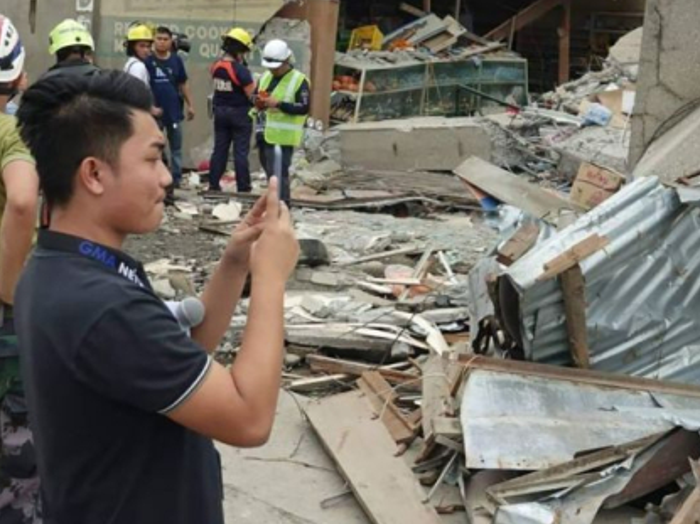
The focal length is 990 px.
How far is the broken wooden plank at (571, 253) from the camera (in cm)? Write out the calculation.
Edges: (542, 277), (604, 236)
Actual span ≈ 32.5 cm
Span in pixels = √((604 − 542)² + (277 − 236)²) = 74 px
Distance = focal length × actual span ÷ span in pixels = 990 × 32.5 ÷ 74 = 434.8 cm
